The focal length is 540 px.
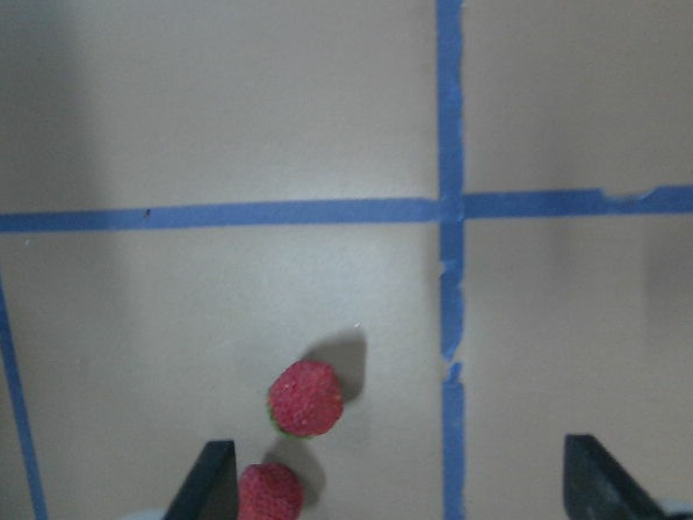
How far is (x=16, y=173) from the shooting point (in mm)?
265

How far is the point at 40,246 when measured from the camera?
10.68 inches

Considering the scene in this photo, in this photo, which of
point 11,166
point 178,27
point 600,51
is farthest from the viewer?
point 11,166

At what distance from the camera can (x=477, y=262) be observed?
0.21 m

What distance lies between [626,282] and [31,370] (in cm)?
29.3

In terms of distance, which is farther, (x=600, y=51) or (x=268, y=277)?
(x=268, y=277)

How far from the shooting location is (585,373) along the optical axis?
0.21m

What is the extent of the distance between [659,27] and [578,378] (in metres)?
0.13

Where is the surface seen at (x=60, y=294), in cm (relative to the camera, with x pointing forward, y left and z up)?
(27.4, 14.4, -1.7)

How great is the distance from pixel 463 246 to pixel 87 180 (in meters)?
0.18

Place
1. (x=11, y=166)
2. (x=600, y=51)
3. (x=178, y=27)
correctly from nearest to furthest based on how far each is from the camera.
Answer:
(x=600, y=51) → (x=178, y=27) → (x=11, y=166)

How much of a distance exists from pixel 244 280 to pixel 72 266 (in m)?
0.09

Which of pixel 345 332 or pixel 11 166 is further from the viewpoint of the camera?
pixel 11 166

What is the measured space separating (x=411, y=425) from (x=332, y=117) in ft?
0.44

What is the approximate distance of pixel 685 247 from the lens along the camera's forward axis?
18.9 cm

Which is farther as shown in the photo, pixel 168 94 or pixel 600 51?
pixel 168 94

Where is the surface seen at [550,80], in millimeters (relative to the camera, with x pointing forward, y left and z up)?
(189, -72, 64)

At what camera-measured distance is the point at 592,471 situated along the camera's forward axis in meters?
0.13

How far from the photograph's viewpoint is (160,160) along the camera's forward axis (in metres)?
0.24

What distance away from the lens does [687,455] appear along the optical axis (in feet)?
0.67

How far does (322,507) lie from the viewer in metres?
0.26

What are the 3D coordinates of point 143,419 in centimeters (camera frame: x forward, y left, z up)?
(27.8, 10.4, -8.2)

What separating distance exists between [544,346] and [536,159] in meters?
0.07
